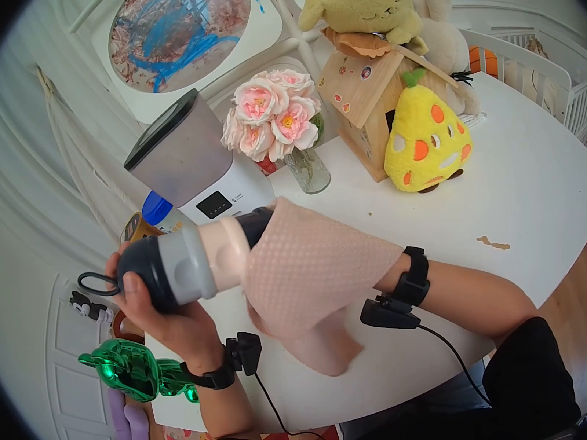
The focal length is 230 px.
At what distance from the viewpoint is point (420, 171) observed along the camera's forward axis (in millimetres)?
329

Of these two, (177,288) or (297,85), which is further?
(297,85)

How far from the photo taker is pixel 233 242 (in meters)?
0.201

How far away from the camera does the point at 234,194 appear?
1.426ft

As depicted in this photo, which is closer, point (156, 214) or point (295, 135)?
point (295, 135)

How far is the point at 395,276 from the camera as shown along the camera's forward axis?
0.205 meters

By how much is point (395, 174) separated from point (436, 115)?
129mm

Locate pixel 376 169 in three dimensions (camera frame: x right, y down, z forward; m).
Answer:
(0.172, -0.105, 0.442)

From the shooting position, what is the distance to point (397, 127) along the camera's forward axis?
32.8 centimetres

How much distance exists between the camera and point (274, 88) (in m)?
0.307

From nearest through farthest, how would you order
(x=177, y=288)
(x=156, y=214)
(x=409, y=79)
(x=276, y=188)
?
(x=177, y=288), (x=409, y=79), (x=156, y=214), (x=276, y=188)

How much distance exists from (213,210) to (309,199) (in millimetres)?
211

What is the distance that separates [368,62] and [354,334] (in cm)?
45.3

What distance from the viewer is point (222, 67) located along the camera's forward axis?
41.7 centimetres

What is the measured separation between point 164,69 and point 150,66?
4.8cm

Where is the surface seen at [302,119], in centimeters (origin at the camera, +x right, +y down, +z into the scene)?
(1.2, -16.0, 33.6)

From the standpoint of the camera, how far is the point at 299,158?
0.442m

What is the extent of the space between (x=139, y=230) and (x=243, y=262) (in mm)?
472

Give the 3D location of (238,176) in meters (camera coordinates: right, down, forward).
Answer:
(-0.108, -0.084, 0.426)

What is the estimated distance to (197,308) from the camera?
8.61 inches

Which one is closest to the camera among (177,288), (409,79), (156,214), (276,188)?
(177,288)

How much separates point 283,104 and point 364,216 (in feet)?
0.816

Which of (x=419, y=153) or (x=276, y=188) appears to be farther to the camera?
(x=276, y=188)
